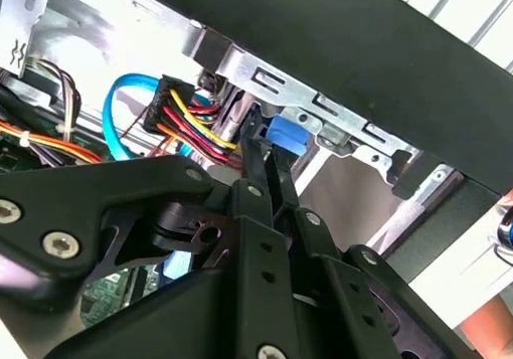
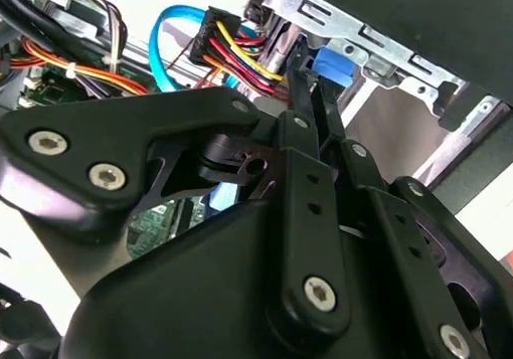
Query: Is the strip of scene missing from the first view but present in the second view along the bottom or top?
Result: bottom
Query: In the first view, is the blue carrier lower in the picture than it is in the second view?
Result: yes
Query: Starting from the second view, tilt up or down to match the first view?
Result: up
